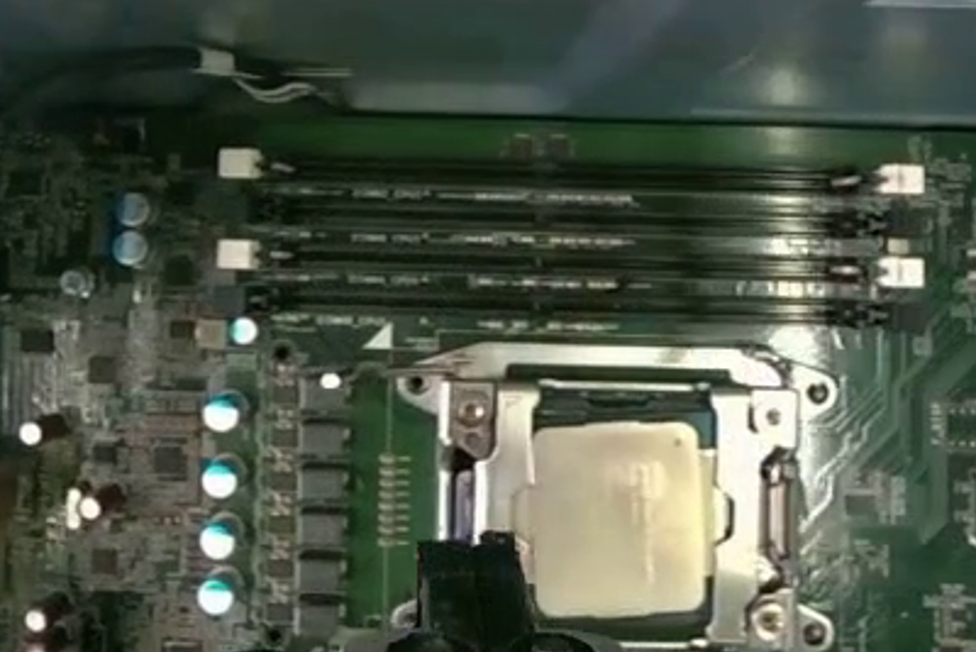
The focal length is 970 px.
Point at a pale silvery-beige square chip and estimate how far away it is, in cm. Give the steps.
Position in the image: (616, 521)
Edges: (516, 520), (713, 520)
Size in the image = 713 - 516 = 197 px
Real size ~ 4.5 cm
Depth = focal length * real size / size in the image = 970 * 4.5 / 197 = 22.2 cm
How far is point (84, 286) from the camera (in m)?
0.229
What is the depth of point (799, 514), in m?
0.226
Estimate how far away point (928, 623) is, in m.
0.225
